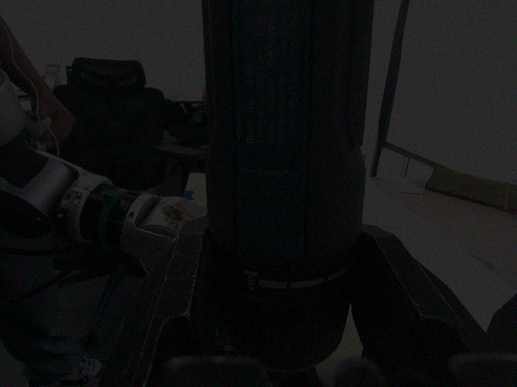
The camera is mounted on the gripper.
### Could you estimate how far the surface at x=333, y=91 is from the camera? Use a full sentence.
From where the picture was taken, the surface at x=333, y=91 is about 6.2 centimeters away.

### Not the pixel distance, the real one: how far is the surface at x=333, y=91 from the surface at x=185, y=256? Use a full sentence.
The straight-line distance between the surface at x=333, y=91 and the surface at x=185, y=256 is 4.6 centimeters.

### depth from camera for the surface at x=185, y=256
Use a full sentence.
The camera depth at the surface at x=185, y=256 is 6.9 centimeters.

